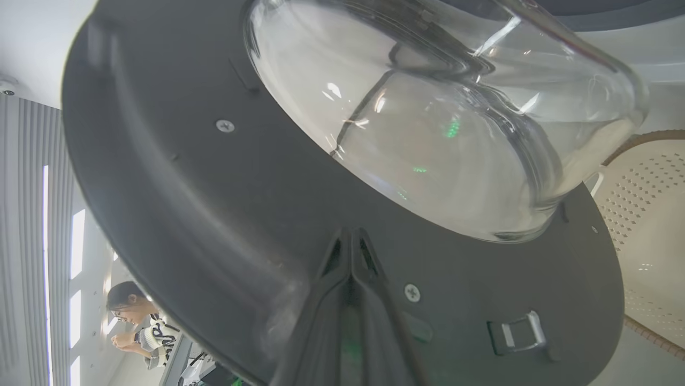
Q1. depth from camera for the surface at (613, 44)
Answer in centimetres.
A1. roughly 24.4cm

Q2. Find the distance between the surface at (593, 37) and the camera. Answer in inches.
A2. roughly 10.0in

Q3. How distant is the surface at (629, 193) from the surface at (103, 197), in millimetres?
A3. roughly 560mm

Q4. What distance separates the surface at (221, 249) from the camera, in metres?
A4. roughly 0.101m

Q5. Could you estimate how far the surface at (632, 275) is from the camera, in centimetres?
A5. roughly 35.4cm

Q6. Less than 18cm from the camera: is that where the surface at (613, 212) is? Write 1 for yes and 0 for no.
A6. 0

